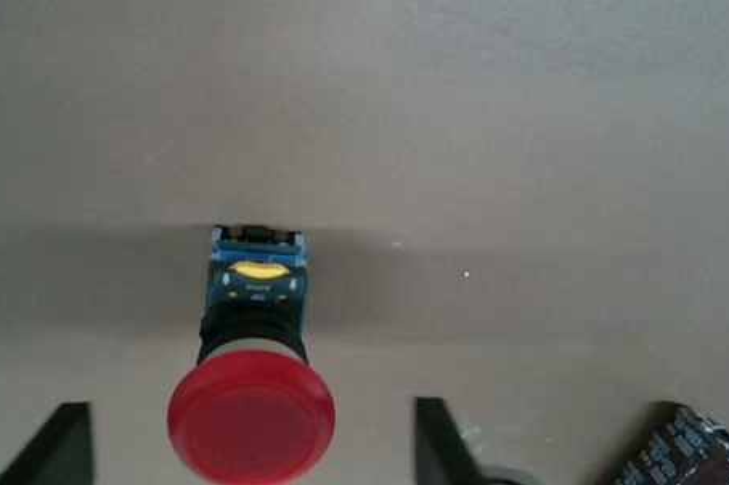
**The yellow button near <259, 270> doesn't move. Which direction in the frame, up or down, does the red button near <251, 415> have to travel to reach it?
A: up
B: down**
A

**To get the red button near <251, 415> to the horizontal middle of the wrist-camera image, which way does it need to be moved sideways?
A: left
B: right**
B

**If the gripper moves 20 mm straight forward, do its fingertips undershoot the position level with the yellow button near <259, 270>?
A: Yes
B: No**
B

